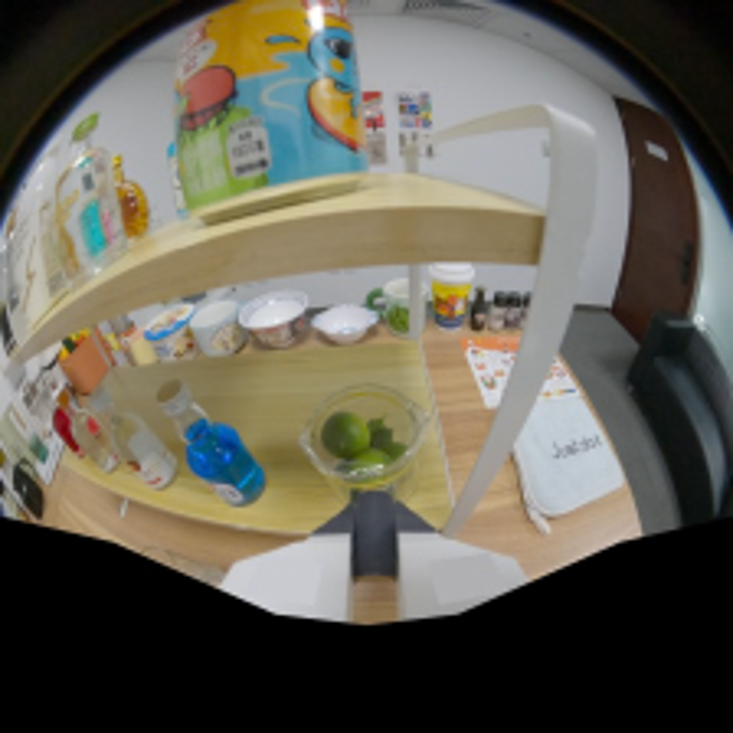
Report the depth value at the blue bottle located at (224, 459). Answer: 14 cm
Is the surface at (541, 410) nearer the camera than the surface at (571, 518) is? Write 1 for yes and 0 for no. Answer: 0
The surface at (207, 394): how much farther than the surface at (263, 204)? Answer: 21 cm
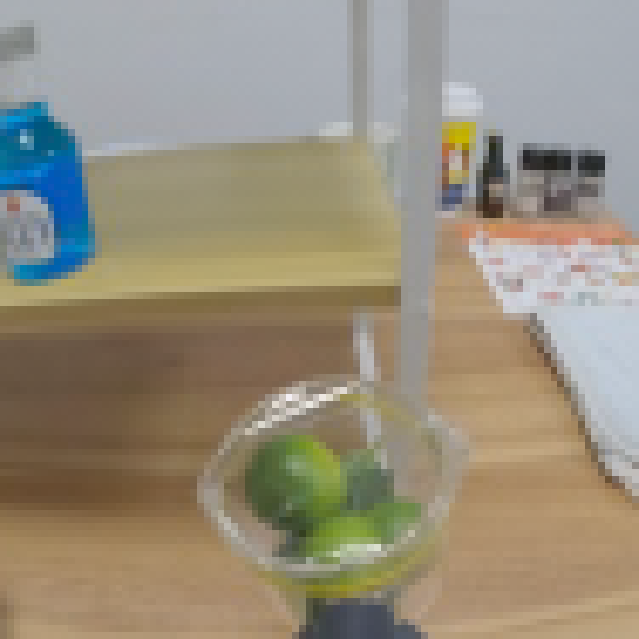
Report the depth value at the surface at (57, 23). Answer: 173 cm
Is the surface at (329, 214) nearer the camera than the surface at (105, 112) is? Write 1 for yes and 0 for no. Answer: 1
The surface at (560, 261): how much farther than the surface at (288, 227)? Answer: 32 cm
